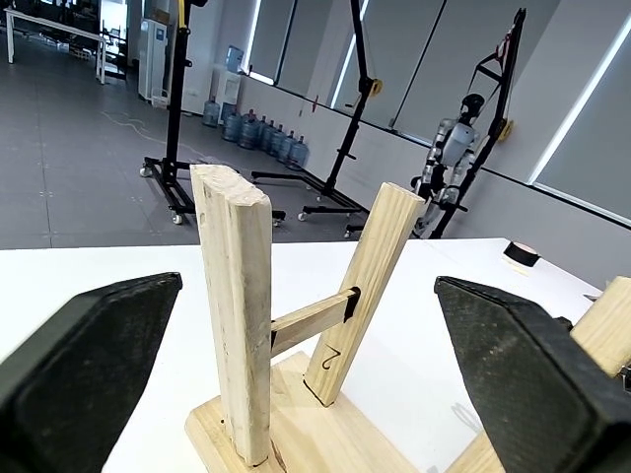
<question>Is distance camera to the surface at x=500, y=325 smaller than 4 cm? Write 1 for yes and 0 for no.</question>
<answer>0</answer>
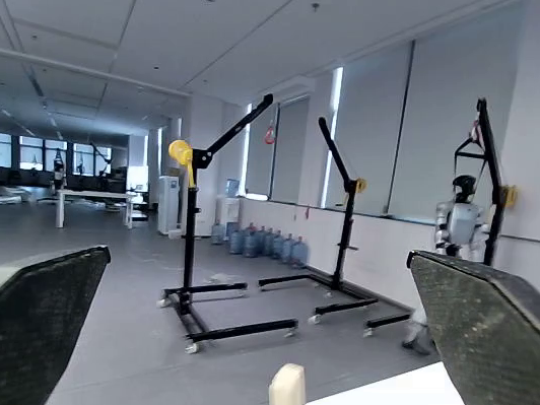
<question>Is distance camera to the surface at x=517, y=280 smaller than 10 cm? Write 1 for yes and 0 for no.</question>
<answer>1</answer>
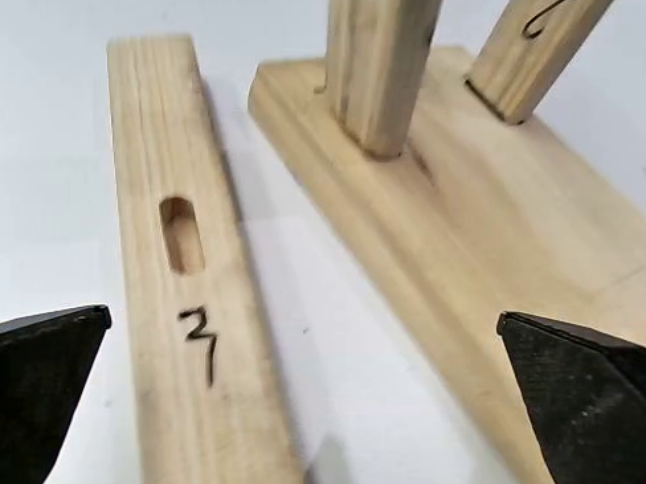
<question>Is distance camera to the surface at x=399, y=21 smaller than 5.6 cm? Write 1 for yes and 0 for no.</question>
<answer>0</answer>
